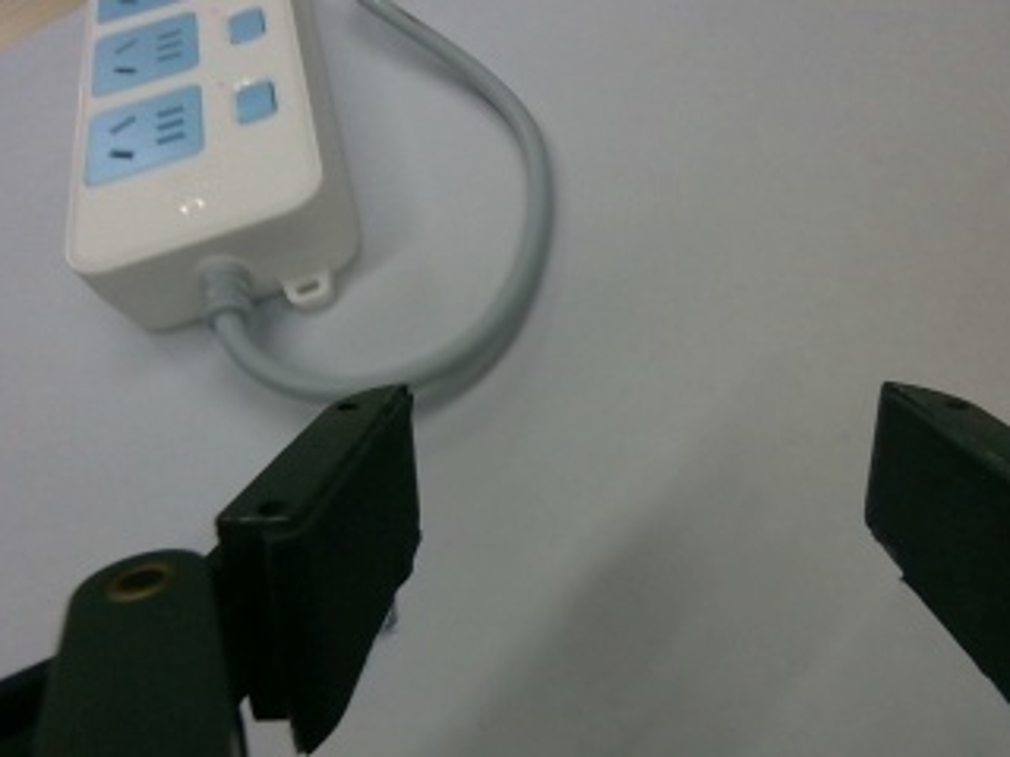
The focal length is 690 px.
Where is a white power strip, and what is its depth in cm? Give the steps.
Position in the image: (213, 178)
Endpoints: (77, 164), (342, 164)
Size in the image = 342 - 77 = 265 px
Physical size ~ 7.6 cm
Depth = focal length * physical size / size in the image = 690 * 7.6 / 265 = 19.8 cm
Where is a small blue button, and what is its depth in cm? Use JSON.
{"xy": [257, 102], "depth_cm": 20.1}
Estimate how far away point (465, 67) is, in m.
0.24
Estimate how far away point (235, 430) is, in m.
0.18
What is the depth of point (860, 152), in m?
0.21
